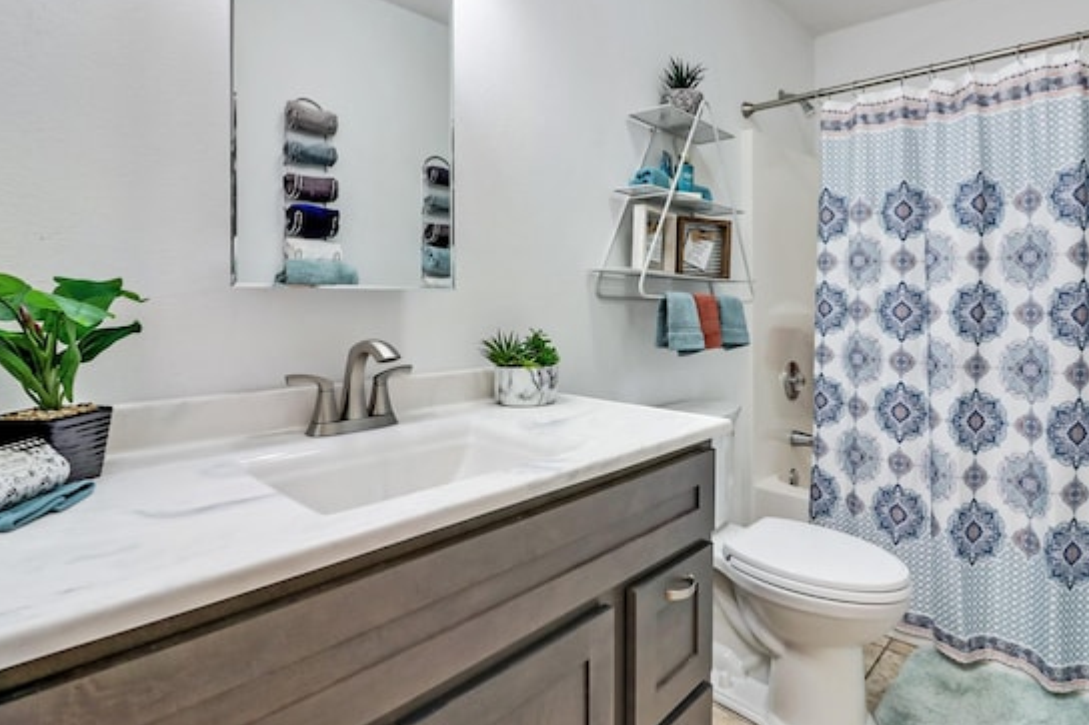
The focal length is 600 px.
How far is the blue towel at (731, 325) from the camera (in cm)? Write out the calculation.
Endpoints: (730, 295), (736, 348)
Real span ~ 17.2 cm
Span in pixels = sqrt((736 - 730)**2 + (348 - 295)**2) = 53 px
Distance = focal length * real span / span in pixels = 600 * 17.2 / 53 = 194.7 cm
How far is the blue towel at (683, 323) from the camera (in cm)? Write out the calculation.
Endpoints: (681, 292), (681, 354)
Real span ~ 18.1 cm
Span in pixels = 354 - 292 = 62 px
Distance = focal length * real span / span in pixels = 600 * 18.1 / 62 = 175.2 cm
